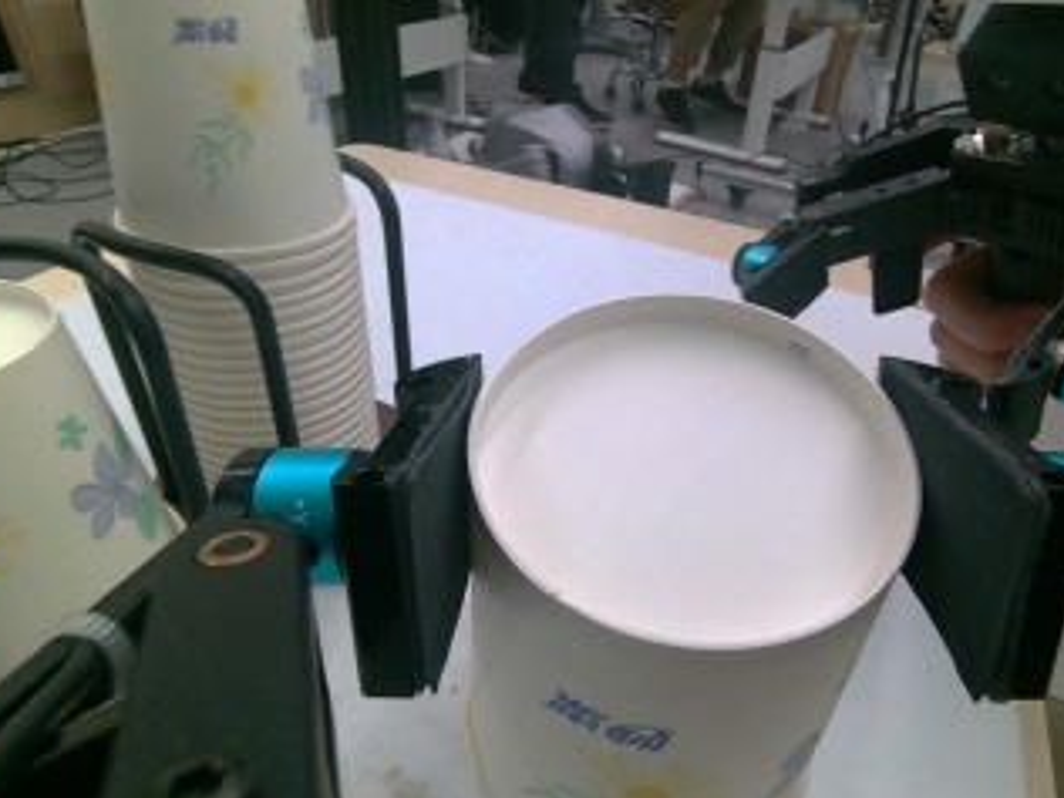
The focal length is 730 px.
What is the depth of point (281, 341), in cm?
21.5
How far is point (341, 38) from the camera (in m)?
1.255
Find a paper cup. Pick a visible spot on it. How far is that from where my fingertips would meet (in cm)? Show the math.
Where the fingertips would meet: at (675, 452), depth ≈ 11.4 cm
Paper cup: at (695, 476), depth ≈ 9.1 cm
Ahead = object depth - fingertip depth = 9.1 - 11.4 = -2.3 cm
Right of the fingertips ≈ 0.1 cm
Down from the fingertips ≈ 0.2 cm
Straight-line distance = √(ahead² + right² + down²) = √((-2.3)² + 0.1² + 0.2²) = 2.3 cm
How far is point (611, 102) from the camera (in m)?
3.075
